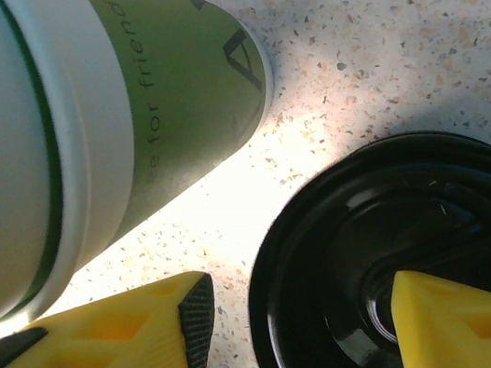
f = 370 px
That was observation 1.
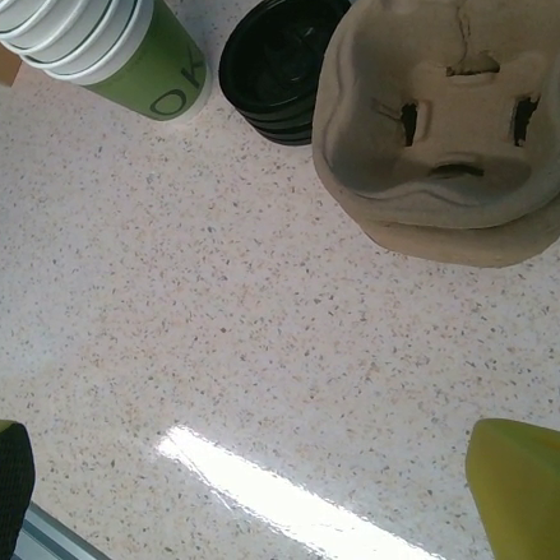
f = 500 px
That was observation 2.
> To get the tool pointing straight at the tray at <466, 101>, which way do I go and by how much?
right 4.0in; up 1.4in
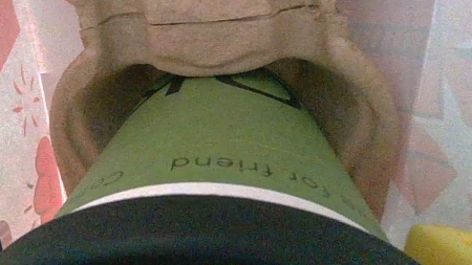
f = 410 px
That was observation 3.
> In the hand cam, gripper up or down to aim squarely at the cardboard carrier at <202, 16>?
up
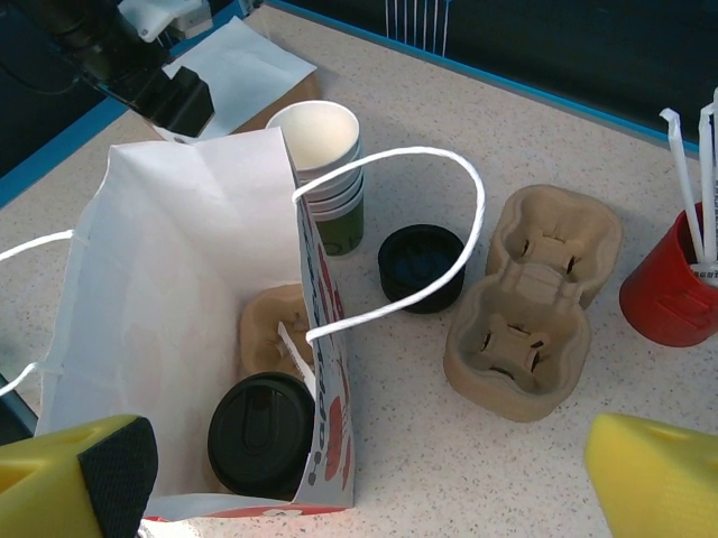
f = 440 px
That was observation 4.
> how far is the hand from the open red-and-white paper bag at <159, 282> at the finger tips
10.7in
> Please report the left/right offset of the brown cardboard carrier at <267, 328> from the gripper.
left 3.9in
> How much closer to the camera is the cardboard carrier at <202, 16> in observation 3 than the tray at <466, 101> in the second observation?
4.5in
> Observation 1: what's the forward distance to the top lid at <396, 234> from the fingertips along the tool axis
0.9in
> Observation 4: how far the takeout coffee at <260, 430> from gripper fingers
9.6in
